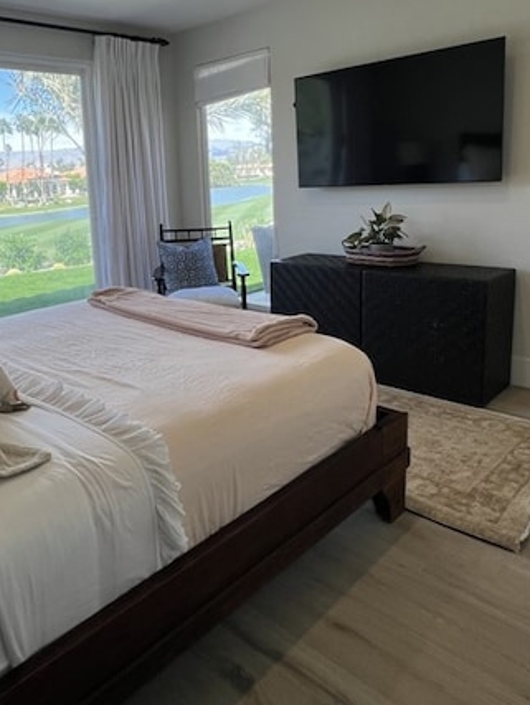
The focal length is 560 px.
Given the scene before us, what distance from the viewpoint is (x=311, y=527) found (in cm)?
196

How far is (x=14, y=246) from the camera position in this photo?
13.4 feet

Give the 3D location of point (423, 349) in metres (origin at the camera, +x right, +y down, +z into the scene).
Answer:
(0.90, -0.05, 3.53)

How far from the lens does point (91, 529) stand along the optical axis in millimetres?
1304

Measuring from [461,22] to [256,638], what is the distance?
3472mm

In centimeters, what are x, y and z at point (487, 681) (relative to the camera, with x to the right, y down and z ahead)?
(58, 87, 180)

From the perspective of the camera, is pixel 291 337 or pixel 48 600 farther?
pixel 291 337

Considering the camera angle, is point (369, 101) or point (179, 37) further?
point (179, 37)

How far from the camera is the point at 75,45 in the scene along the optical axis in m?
4.07

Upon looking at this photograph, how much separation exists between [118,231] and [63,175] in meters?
0.64

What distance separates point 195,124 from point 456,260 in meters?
2.57

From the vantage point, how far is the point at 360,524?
7.98 feet

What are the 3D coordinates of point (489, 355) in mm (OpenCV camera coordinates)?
(1210, -19, 3391)

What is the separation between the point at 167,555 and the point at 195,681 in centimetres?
46

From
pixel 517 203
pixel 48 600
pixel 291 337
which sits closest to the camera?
pixel 48 600

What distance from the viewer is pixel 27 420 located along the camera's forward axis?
1.59 m

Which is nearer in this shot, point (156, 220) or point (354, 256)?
point (354, 256)

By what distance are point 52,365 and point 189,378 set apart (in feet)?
1.85

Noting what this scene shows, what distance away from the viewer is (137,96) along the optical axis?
14.6ft

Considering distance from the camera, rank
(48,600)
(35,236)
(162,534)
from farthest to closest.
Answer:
(35,236), (162,534), (48,600)

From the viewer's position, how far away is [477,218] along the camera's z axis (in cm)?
366

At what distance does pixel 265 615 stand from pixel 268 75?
3.79 metres

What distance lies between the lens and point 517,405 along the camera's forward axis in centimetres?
350
